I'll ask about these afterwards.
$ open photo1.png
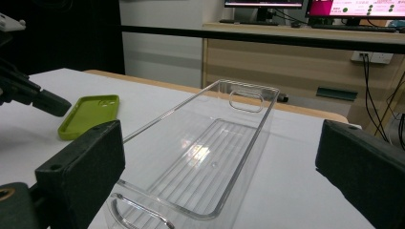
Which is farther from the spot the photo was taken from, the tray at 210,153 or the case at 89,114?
the case
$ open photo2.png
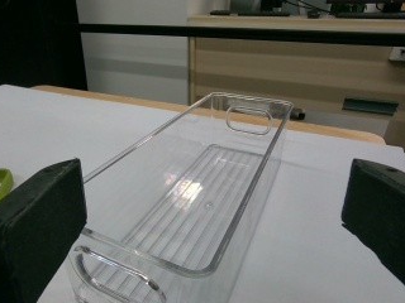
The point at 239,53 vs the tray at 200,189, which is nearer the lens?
the tray at 200,189
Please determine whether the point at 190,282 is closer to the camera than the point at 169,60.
yes
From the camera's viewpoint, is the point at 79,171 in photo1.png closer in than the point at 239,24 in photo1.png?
yes
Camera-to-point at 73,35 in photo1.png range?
52.0 inches
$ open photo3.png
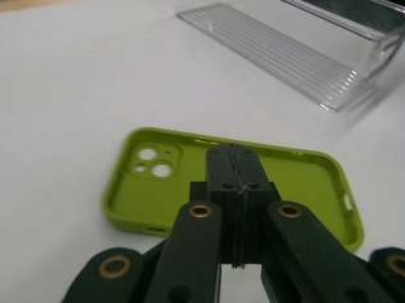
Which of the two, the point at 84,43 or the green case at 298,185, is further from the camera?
the point at 84,43
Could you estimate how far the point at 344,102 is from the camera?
10.4 inches
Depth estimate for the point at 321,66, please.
12.5 inches
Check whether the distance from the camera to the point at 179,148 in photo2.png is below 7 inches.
no
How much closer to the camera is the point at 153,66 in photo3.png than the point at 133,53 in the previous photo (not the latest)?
53.2 inches
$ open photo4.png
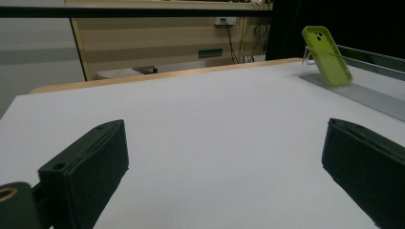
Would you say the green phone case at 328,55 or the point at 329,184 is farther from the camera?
the green phone case at 328,55
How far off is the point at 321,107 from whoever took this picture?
14.4 inches
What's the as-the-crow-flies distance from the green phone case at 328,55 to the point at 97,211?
19.5 inches
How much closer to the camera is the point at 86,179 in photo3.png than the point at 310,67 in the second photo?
45.8 inches
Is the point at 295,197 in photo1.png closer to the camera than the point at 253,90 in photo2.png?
yes
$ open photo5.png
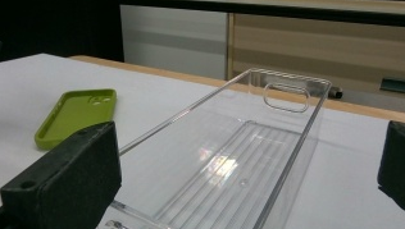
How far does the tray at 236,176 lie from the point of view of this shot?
10.4 inches
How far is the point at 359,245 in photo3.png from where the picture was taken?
6.3 inches
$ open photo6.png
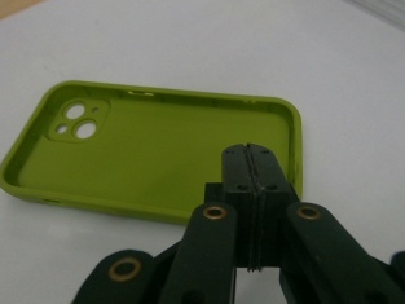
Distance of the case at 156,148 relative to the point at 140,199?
1.2 inches
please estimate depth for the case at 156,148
6.4 inches
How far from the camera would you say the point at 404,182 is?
5.4 inches
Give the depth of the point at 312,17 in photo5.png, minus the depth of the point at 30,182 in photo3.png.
33.2 inches
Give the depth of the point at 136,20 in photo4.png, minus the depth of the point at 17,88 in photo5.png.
32.9 inches
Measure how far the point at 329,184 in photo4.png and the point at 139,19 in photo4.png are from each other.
55.6 inches
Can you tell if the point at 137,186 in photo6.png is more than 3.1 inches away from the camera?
yes
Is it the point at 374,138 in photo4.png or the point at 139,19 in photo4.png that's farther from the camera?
the point at 139,19 in photo4.png
